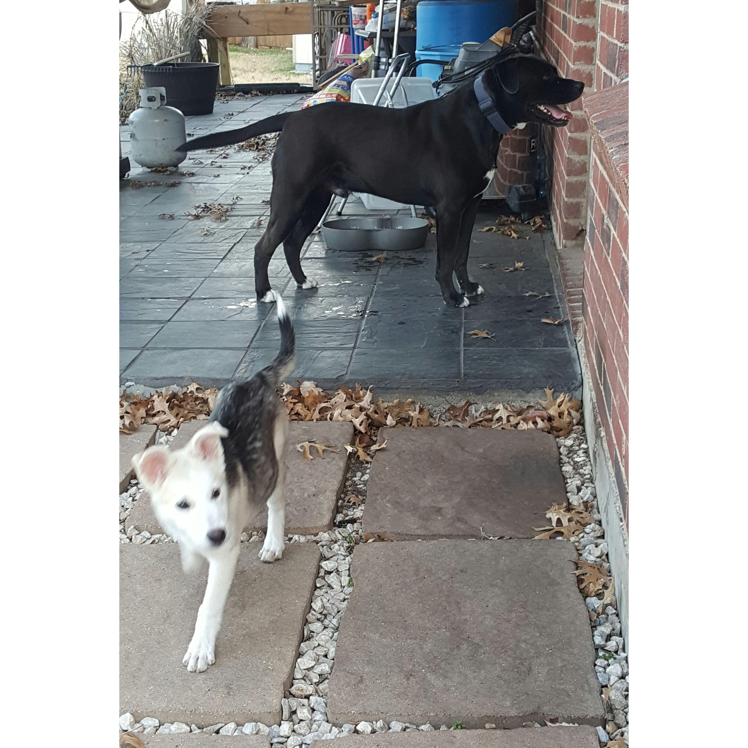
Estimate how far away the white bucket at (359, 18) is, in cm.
1153.1
